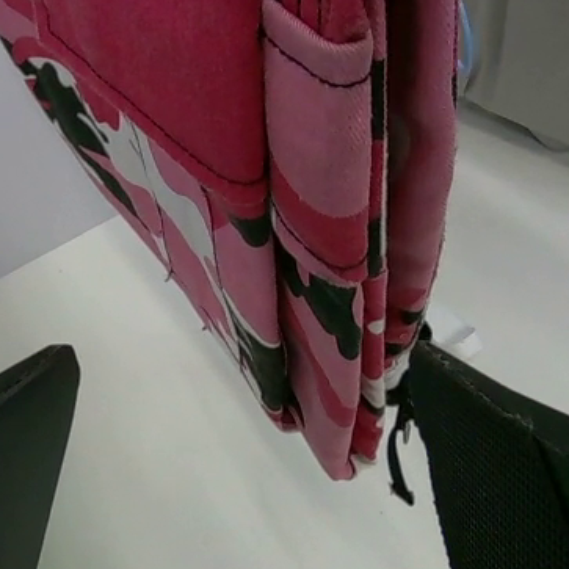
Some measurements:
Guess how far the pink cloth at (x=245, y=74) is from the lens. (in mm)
About 115 mm from the camera.
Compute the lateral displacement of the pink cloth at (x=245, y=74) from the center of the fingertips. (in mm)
That's 1 mm right.
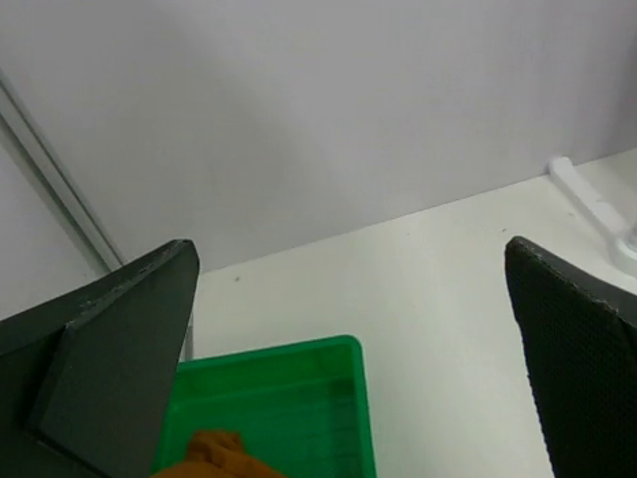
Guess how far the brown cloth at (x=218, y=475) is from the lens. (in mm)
About 494 mm from the camera.
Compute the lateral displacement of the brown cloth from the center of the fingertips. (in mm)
That's 117 mm left.
